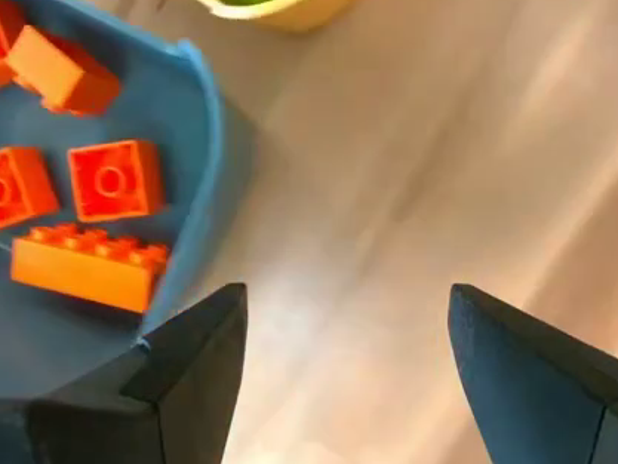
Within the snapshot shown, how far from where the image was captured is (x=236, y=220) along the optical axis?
227 mm

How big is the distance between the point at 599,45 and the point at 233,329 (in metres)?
0.19

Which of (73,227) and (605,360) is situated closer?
(605,360)

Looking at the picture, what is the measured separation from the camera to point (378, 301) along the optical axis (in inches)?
8.67

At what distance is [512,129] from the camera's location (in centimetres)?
20.1

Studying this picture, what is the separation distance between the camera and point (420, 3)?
0.20 m

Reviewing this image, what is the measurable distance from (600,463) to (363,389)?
172 mm

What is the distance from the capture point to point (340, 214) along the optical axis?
0.22m

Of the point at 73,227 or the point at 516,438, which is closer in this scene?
the point at 516,438

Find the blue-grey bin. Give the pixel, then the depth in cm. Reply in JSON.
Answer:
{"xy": [183, 131], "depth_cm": 22.2}

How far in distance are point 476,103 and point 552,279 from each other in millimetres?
82

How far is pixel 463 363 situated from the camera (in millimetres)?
98

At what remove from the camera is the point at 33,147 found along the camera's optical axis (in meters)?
0.23

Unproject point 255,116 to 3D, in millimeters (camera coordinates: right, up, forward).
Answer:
(-24, 53, 219)

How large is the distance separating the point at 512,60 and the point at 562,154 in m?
0.04

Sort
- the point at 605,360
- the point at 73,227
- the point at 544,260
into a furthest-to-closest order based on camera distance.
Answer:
the point at 73,227 > the point at 544,260 > the point at 605,360

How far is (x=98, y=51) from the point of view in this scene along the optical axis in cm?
22.2

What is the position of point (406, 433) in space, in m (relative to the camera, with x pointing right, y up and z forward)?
(0.046, -0.095, 0.225)
